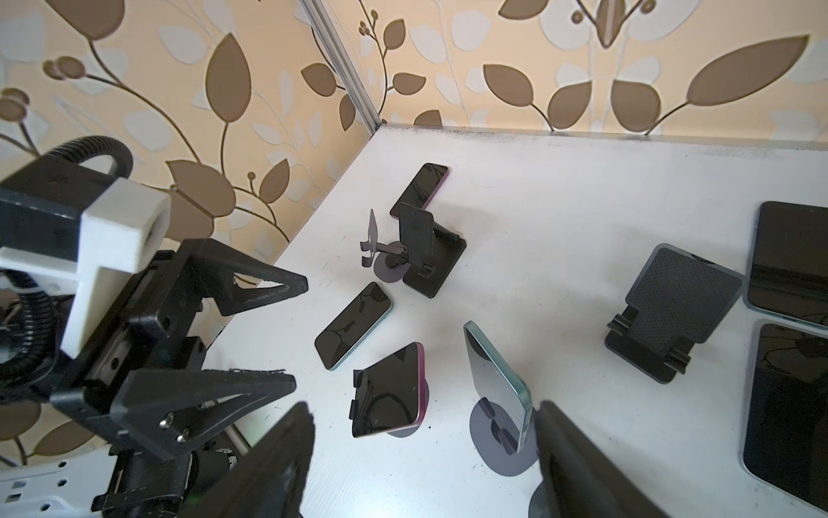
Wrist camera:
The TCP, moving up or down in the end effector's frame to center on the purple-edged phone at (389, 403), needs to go 0.179 m down.
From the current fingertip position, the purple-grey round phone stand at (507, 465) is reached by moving 0.097 m right, 0.261 m down and 0.134 m forward.
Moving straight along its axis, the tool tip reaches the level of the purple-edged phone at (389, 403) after 0.143 m.
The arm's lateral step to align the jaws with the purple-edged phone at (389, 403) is 0.034 m left.
